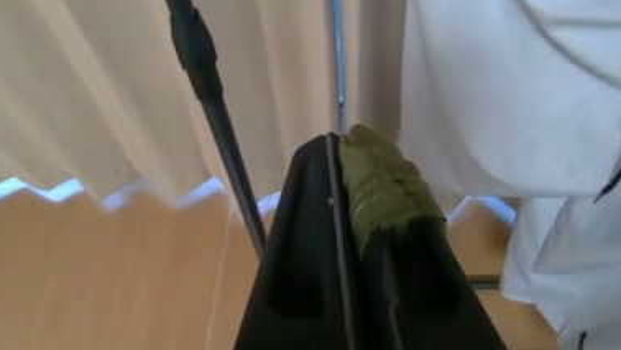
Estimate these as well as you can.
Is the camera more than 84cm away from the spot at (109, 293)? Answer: Yes
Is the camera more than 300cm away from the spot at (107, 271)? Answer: No
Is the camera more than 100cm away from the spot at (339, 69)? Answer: No
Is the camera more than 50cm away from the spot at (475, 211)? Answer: Yes
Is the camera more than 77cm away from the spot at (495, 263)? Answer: Yes
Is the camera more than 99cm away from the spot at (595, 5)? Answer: No
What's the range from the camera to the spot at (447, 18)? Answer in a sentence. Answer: The spot at (447, 18) sits about 56.5cm away.
